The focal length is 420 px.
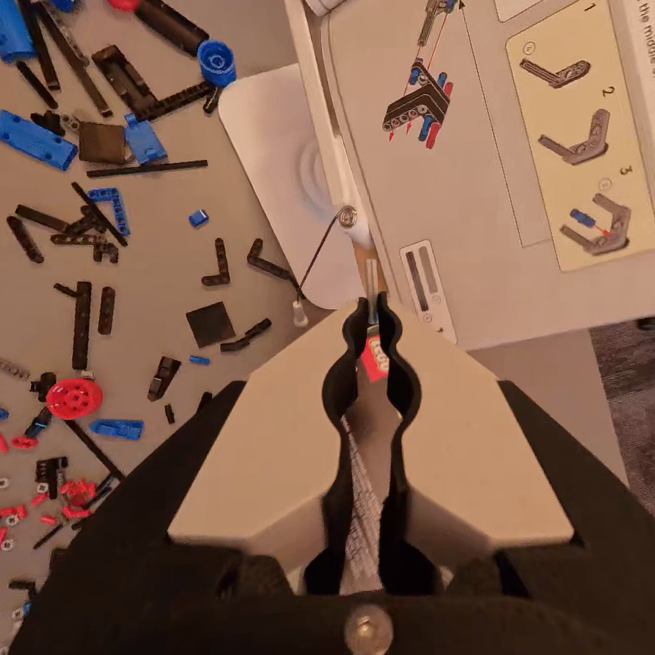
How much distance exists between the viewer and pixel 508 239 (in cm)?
18.3

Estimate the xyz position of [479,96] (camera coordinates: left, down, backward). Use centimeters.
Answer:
(-6.8, -10.0, -18.0)

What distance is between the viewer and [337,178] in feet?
0.720

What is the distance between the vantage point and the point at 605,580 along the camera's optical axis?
5.3 centimetres

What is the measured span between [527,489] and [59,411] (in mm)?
363

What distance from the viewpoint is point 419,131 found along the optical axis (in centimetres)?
19.7

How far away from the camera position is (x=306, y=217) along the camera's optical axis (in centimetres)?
39.7

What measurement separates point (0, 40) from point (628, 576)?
1.678 ft

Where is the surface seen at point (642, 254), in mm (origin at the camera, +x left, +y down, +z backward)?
(-127, -29, -155)

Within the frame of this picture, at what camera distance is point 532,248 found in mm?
178

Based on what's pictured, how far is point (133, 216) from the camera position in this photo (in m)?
0.382

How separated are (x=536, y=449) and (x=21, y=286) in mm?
406

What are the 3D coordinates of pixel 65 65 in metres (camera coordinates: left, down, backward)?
(0.214, -0.217, -0.387)

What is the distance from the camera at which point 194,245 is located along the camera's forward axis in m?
0.385

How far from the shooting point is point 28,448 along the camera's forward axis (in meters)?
0.347
